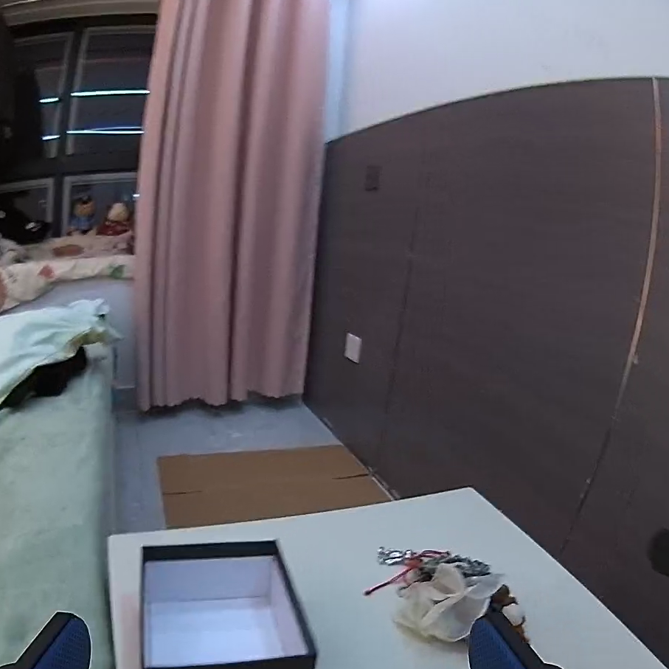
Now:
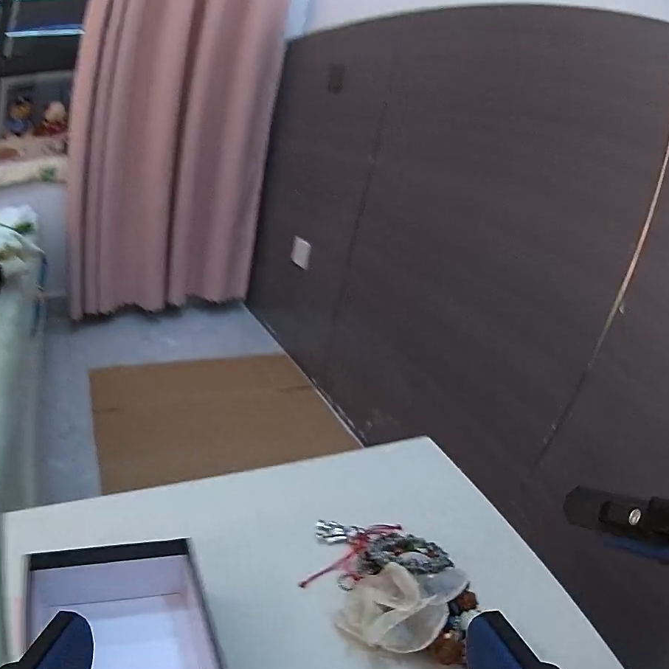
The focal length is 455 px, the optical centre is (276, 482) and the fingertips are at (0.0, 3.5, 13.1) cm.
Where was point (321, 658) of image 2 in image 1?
[384, 647]
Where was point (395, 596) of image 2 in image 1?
[444, 592]
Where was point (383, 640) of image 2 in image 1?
[435, 628]
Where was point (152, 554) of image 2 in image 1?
[246, 553]
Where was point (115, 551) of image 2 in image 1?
[217, 548]
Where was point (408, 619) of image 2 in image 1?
[455, 605]
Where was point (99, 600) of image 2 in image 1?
[198, 598]
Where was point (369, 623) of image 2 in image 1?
[423, 616]
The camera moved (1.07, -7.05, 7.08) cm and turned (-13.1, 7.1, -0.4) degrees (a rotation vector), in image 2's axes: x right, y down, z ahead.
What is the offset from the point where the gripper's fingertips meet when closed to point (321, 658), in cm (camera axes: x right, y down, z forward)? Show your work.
Same point in image 1: (384, 647)
Lens distortion: small
Without the rotation = (384, 647) rotated by (13.1, -7.1, 0.4) degrees = (321, 535)
Parallax in y = 535 - 658 = -123 px
Pixels from centre = 535 - 482 = 53 px
Depth = (focal length · move down - pixels from centre · move ahead) / parallax = (455 · (-7.05) - 53 · 7.08) / (-123) = (-3207.75 - 375.24) / (-123) = -3582.99 / (-123) = 29.1 cm
Right of the camera ≈ 3.1 cm
Down from the camera ≈ 11.9 cm
From the fingertips = (right, down, depth) - fingertips = (3.1, 11.9, 29.1) - (0.0, 3.5, 13.1) = (3.1, 8.4, 16.0) cm
Between the fingers? no
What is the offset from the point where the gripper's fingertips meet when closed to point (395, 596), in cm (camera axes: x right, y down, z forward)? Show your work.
Same point in image 1: (444, 592)
Lens distortion: noticeable, but triangulation still works here
Without the rotation = (444, 592) rotated by (13.1, -7.1, 0.4) degrees = (378, 485)
Parallax in y = 485 - 596 = -111 px
Pixels from centre = 485 - 482 = 3 px
Depth = (focal length · move down - pixels from centre · move ahead) / parallax = (455 · (-7.05) - 3 · 7.08) / (-111) = (-3207.75 - 21.24) / (-111) = -3228.99 / (-111) = 29.1 cm
Right of the camera ≈ 8.0 cm
Down from the camera ≈ 7.6 cm
From the fingertips = (right, down, depth) - fingertips = (8.0, 7.6, 29.1) - (0.0, 3.5, 13.1) = (8.0, 4.1, 16.0) cm
Between the fingers? no
